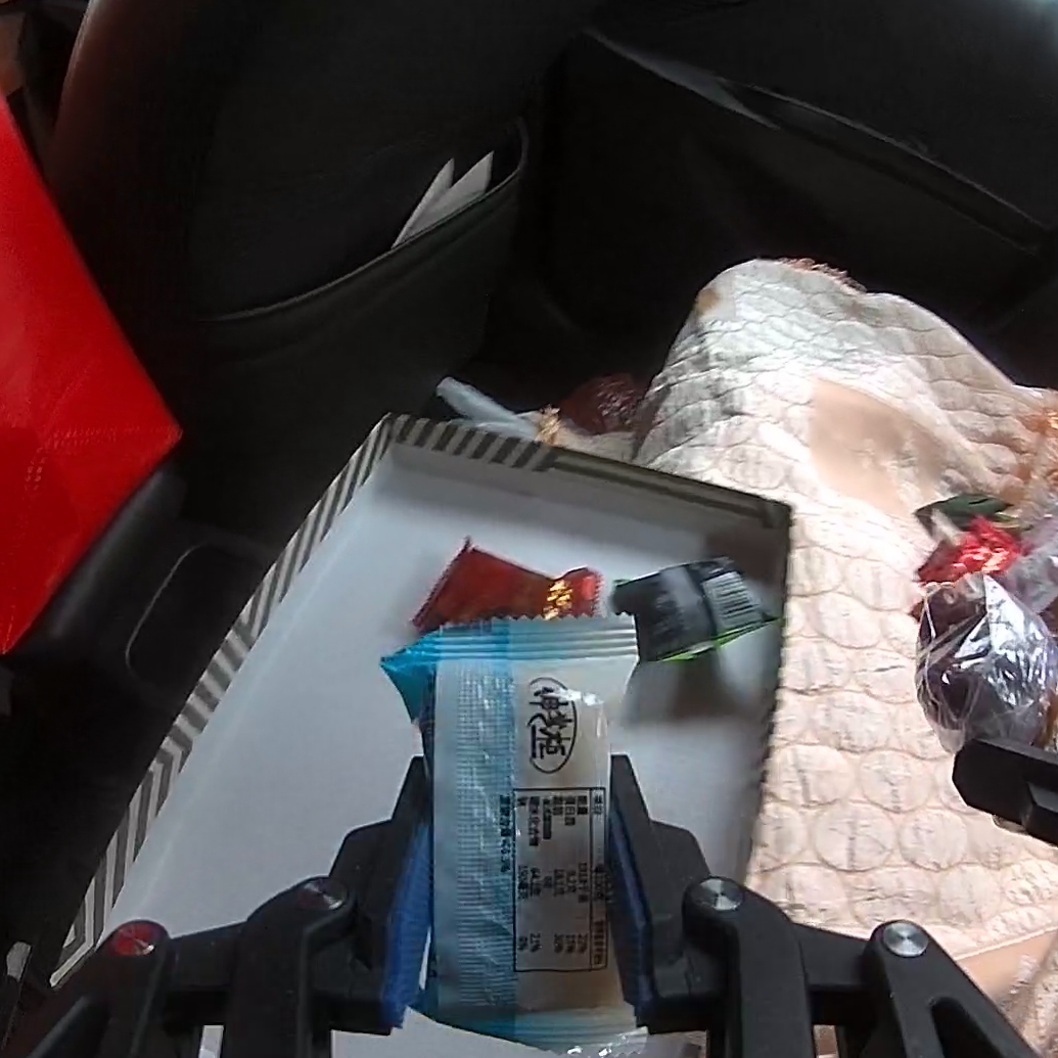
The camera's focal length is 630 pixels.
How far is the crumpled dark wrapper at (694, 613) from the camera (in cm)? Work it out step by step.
Real size ~ 4.0 cm
Opposite edges: (680, 564), (706, 651)
Size in pixels = sqrt((706 - 680)**2 + (651 - 564)**2) = 91 px
Depth = focal length * real size / size in pixels = 630 * 4.0 / 91 = 27.7 cm
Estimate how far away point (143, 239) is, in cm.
19.4
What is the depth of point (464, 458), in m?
0.335
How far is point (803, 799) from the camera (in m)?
0.236
